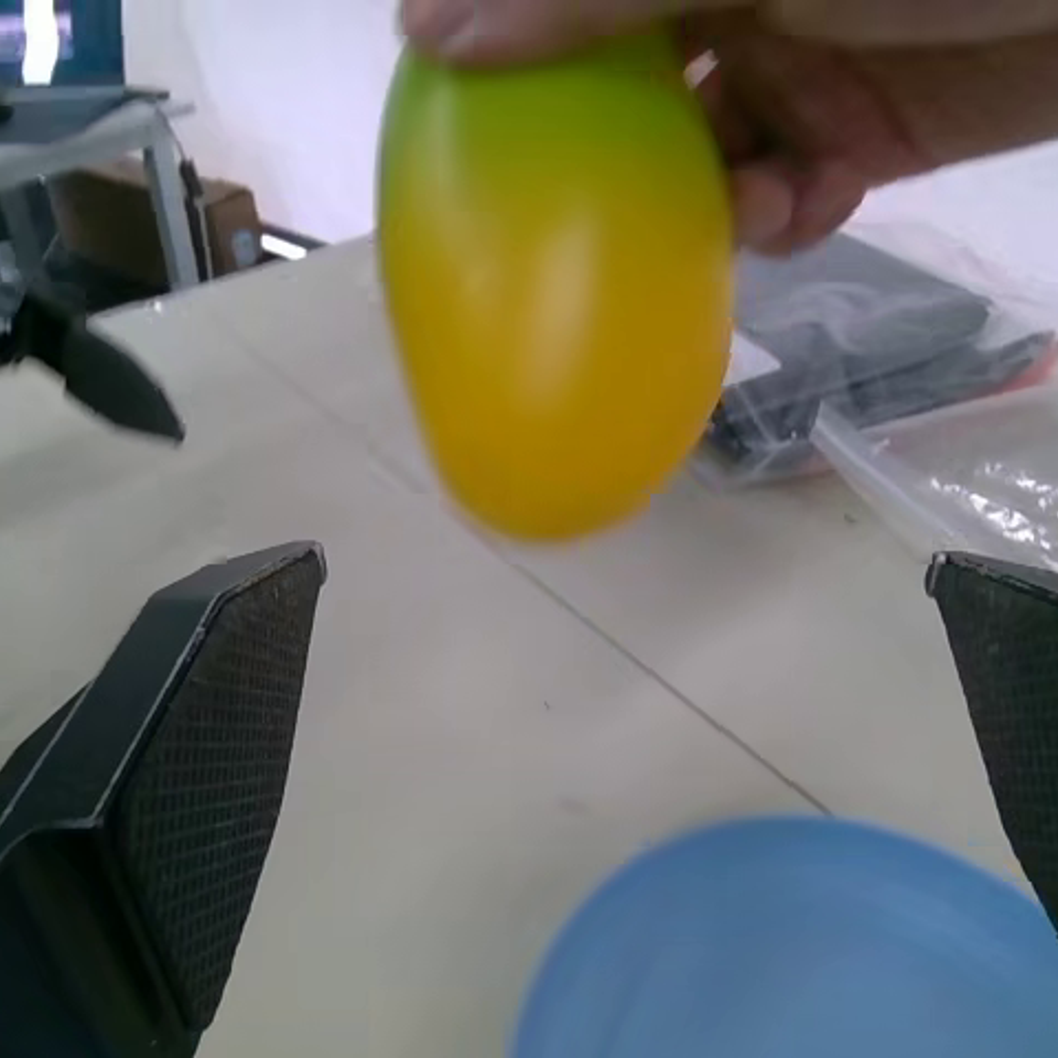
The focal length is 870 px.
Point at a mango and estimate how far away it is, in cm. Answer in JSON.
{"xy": [554, 276], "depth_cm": 11.7}
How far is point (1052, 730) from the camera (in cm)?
7.9
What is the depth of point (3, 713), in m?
0.364
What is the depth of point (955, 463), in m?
0.439
